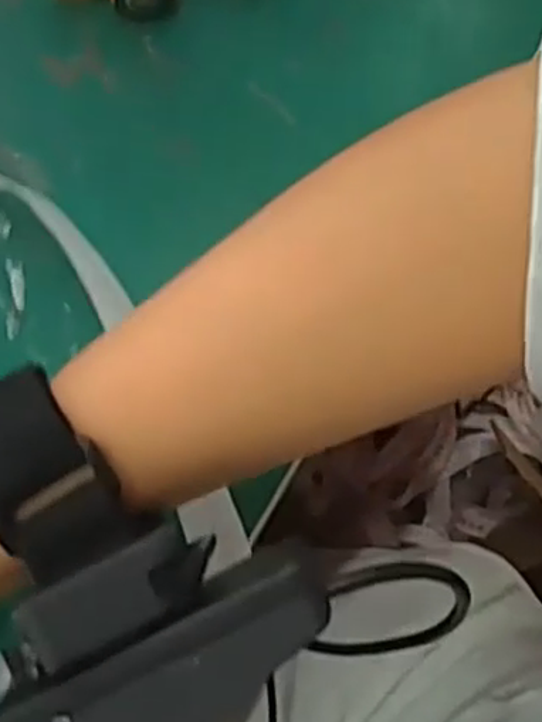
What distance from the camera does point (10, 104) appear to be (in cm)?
30.3

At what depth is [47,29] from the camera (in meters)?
0.31

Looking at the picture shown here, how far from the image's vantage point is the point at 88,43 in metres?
0.31

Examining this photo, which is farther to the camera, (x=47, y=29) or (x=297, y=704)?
(x=297, y=704)

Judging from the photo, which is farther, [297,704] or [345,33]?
[297,704]

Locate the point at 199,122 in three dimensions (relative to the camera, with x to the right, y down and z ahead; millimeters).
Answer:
(-24, -80, 309)

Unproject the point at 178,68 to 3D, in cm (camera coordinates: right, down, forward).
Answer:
(-3.2, -10.0, 31.5)

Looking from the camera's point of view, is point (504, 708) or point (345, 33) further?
point (504, 708)

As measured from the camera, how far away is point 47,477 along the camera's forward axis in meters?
0.18

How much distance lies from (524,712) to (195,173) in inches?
10.19

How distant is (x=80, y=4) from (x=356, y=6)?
0.10m

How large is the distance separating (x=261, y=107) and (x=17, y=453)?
6.79 inches

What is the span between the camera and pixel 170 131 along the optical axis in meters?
0.31

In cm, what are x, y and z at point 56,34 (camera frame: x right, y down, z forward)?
(-7.3, -11.1, 31.3)

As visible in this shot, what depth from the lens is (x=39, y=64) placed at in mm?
309

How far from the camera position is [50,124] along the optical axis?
303mm

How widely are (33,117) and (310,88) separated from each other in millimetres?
92

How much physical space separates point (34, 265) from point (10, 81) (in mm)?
66

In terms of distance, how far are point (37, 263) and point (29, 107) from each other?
55mm

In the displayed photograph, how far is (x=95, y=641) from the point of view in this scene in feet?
0.55

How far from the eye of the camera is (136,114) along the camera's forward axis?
30.8cm
